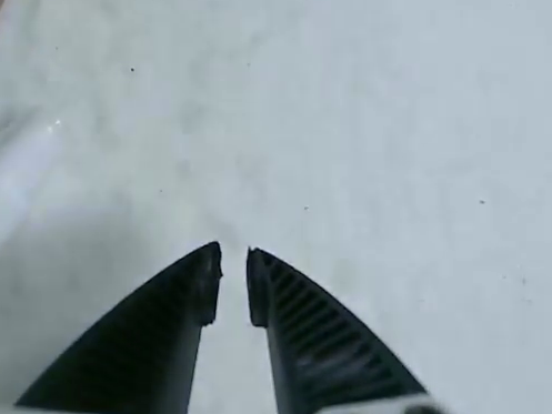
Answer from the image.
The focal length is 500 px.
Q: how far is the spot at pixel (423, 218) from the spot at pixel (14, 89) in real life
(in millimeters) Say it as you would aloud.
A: one hundred sixty-one millimetres
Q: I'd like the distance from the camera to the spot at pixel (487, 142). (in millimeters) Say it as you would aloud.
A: two hundred thirty-six millimetres
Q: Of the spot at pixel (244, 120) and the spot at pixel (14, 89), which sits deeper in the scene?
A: the spot at pixel (244, 120)
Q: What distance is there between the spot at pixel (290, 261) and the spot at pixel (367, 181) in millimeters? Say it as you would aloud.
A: forty-nine millimetres
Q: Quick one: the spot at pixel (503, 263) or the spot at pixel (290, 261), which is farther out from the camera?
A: the spot at pixel (503, 263)
